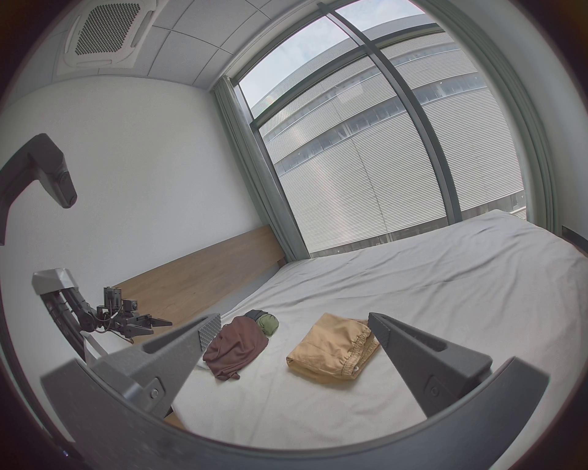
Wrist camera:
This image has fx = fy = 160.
[request] Which is more close to camera, the surface at column 356, row 358 or the surface at column 172, row 301?
[reply] the surface at column 356, row 358
[request] Which is more close to camera, the surface at column 411, row 214 or the surface at column 360, row 240?
[reply] the surface at column 411, row 214
[request] What distance is the surface at column 305, row 139 from the camera at? Answer in centimetres.
[reply] 139 cm
[request] How far apart, point to point, are the surface at column 411, row 214 and the surface at column 192, row 147? Answer in centimetres.
[reply] 206 cm
[request] What's the distance from my viewpoint to the surface at column 305, row 205? Answer in centimetres.
[reply] 157 cm
[request] Quick one: depth of the surface at column 192, row 147? Answer in centimetres.
[reply] 125 cm
